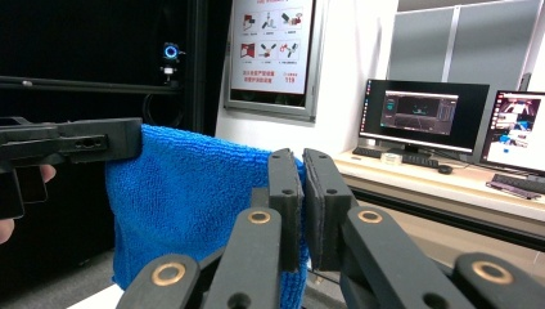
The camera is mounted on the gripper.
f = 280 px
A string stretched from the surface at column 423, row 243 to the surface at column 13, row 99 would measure 1.77 m.
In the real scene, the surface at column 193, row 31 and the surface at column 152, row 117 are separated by 0.50 m, point to point.
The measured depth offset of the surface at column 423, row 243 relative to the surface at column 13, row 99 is 0.26 m.
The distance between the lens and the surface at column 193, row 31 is 1.41 m.
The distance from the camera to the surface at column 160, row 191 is 0.17 m.
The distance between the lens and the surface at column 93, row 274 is 1.47 m.
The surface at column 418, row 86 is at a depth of 1.54 m.
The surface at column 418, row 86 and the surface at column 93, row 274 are 2.03 m apart.
